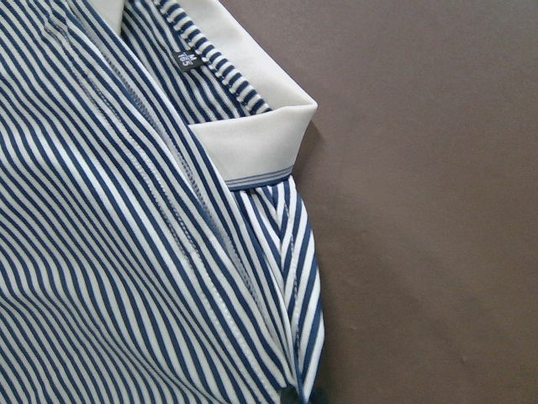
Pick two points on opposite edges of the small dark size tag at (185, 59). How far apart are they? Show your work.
True span ≈ 1.2 cm
Edge pixels: (177, 63), (197, 55)
Span in pixels = √((197 − 177)² + (63 − 55)²) = 22 px
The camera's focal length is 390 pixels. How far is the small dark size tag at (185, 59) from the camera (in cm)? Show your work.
Distance from the camera = focal length × true span / span in pixels = 390 × 1.2 / 22 = 21.3 cm
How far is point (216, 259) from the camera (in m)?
0.196
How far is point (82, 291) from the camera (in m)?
0.208
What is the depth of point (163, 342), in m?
0.197
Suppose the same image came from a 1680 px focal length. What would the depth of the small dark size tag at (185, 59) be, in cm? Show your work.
Distance from the camera = focal length × true span / span in pixels = 1680 × 1.2 / 22 = 91.6 cm
